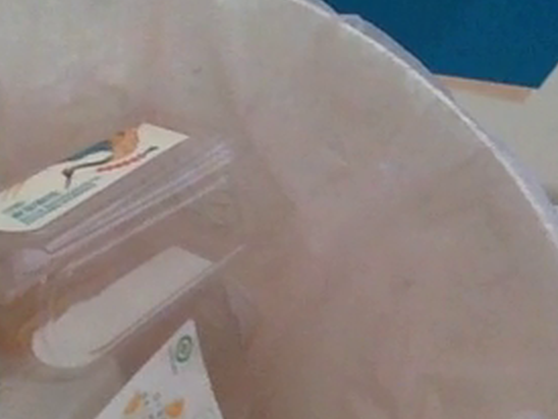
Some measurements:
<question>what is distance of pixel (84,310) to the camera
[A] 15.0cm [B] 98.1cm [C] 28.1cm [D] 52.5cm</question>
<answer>[C] 28.1cm</answer>
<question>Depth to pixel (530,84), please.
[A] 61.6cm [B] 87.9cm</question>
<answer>[A] 61.6cm</answer>
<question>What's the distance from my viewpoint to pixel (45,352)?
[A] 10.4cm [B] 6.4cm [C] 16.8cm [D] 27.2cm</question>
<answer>[D] 27.2cm</answer>
